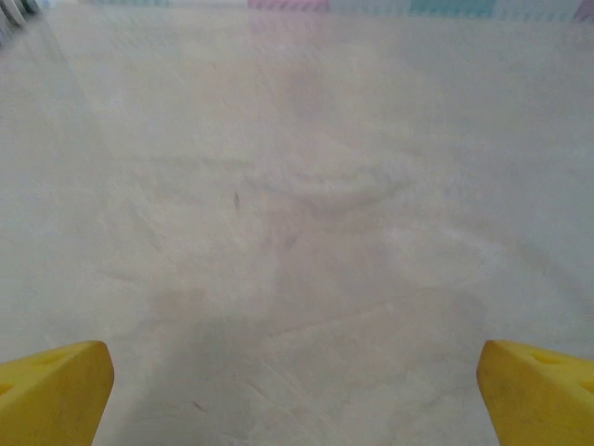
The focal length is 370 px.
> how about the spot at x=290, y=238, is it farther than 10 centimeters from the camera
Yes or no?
yes
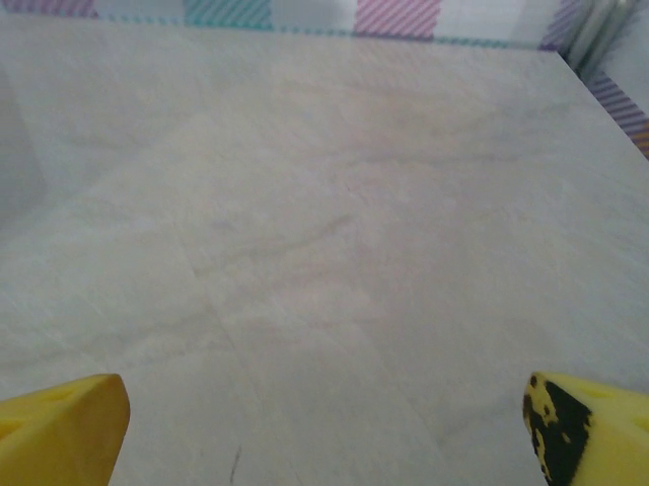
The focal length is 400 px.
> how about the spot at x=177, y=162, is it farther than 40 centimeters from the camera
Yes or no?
no
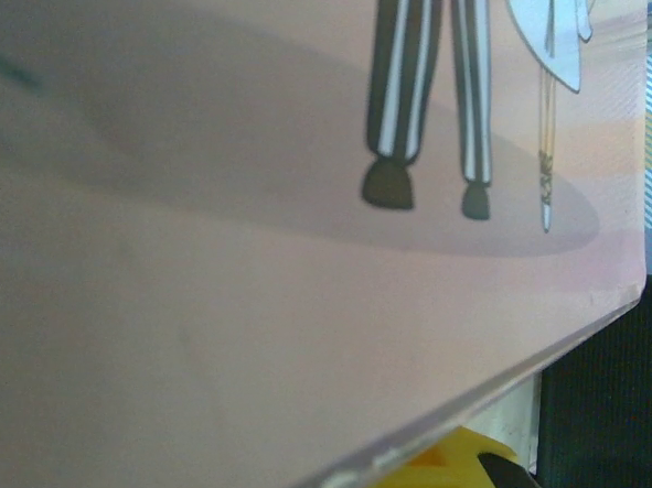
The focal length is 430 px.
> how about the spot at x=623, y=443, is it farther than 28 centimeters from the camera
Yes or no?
yes
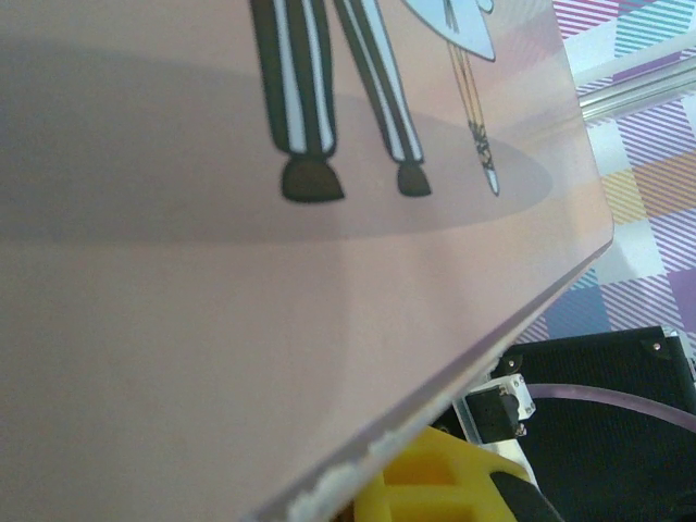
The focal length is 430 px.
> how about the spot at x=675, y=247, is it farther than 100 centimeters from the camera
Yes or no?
no
